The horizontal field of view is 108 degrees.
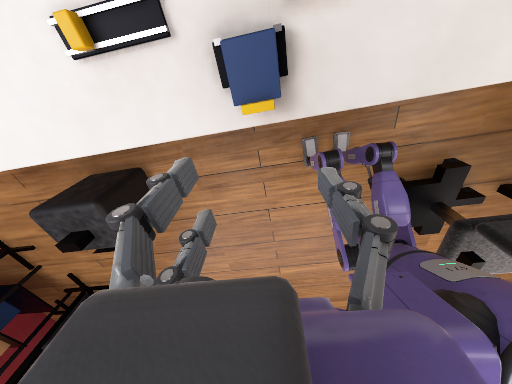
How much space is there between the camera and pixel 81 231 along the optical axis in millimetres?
1062

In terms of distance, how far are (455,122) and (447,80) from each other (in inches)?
44.68

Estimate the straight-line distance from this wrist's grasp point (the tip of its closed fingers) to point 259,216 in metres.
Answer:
1.456

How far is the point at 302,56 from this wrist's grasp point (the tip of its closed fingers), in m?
0.372

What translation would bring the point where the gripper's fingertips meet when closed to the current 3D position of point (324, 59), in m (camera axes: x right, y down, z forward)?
(0.139, -0.276, 0.228)

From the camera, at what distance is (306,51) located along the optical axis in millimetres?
376

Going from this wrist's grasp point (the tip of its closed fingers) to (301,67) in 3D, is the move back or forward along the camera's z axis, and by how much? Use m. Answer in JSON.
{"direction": "forward", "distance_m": 0.236}

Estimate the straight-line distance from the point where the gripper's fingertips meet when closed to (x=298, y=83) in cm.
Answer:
36.0

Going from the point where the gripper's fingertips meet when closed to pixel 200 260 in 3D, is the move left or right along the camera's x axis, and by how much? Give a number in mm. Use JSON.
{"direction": "left", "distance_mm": 46}

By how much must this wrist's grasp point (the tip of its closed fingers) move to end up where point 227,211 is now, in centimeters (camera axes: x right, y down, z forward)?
(-24.6, 16.4, 142.1)

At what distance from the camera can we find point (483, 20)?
34.4cm

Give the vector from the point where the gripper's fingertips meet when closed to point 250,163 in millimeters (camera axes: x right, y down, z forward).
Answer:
(-43, -207, 1178)

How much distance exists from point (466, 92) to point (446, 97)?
0.101 m

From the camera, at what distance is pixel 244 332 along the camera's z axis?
0.064 feet

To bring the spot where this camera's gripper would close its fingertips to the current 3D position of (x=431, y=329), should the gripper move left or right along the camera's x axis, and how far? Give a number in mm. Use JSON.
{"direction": "right", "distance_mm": 29}

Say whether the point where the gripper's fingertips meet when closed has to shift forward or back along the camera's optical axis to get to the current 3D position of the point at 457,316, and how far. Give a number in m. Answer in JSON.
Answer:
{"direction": "forward", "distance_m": 0.088}

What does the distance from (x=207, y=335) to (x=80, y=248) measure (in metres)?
1.399

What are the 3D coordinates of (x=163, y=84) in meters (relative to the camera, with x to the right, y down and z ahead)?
(-0.207, -0.241, 0.415)

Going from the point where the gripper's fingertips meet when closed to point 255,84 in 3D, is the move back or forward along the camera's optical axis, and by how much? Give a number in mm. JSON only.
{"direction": "forward", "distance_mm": 210}

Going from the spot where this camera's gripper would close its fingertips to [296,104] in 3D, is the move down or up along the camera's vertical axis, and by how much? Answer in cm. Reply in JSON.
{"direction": "up", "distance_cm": 20.5}
